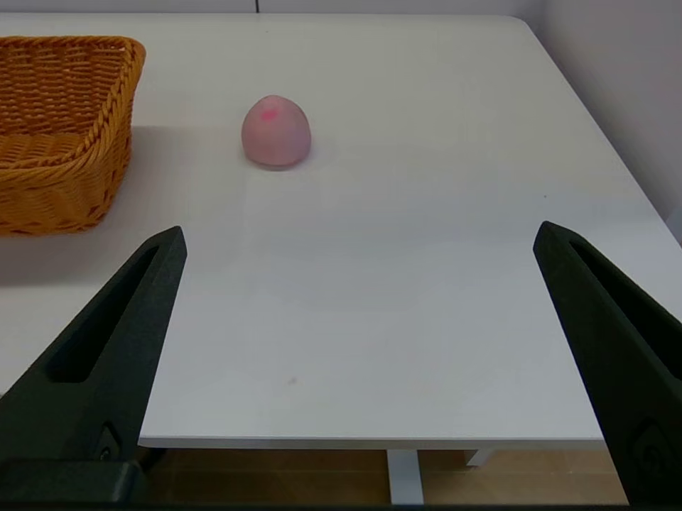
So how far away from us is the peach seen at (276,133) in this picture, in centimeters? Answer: The depth is 38.1cm.
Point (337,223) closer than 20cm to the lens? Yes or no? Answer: No
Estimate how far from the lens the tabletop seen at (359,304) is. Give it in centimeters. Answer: Somewhere near 31.0cm.
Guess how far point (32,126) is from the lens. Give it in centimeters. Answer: Somewhere near 42.1cm.
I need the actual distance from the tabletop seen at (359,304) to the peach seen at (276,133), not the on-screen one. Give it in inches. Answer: That's roughly 6.6in.
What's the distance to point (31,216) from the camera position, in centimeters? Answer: Around 32.4cm.
